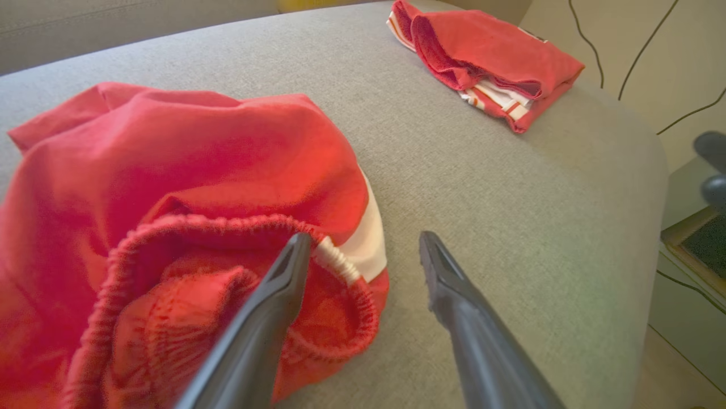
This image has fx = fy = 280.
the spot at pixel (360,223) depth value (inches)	5.5
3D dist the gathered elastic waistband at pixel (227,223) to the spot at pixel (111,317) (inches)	1.6
